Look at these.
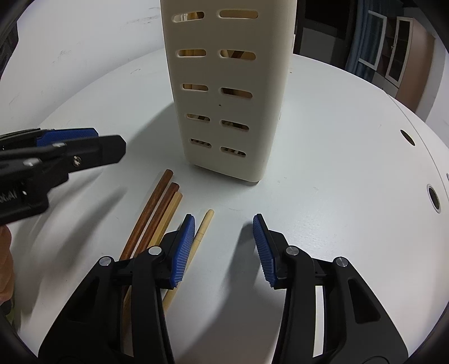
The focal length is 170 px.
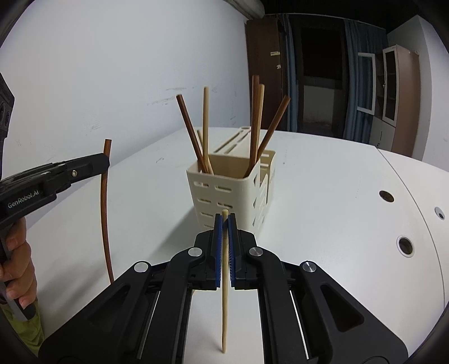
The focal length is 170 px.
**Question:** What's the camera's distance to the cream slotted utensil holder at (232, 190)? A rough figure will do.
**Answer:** 18 centimetres.

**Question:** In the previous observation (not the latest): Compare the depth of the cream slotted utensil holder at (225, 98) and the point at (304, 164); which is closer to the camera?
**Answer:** It's the cream slotted utensil holder at (225, 98).

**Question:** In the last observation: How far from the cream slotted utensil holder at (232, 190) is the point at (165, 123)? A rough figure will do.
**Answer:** About 94 centimetres.

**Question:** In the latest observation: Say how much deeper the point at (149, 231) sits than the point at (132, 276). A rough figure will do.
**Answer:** by 28 centimetres

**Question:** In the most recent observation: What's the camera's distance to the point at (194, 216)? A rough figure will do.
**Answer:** It's roughly 38 centimetres from the lens.

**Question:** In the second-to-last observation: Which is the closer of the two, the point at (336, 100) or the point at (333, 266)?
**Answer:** The point at (333, 266) is closer.

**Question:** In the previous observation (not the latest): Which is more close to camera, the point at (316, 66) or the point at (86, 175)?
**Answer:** The point at (86, 175), I think.

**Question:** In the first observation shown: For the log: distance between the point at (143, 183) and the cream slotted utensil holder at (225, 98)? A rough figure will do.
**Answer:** Around 12 centimetres, point to point.

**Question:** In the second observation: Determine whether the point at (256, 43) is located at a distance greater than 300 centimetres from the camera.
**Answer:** no

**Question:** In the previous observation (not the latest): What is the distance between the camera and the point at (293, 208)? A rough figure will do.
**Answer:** It's 15 centimetres away.

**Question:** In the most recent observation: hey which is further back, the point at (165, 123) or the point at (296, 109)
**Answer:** The point at (296, 109), it's more distant.

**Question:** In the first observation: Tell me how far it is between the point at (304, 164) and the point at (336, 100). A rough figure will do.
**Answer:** approx 26 centimetres

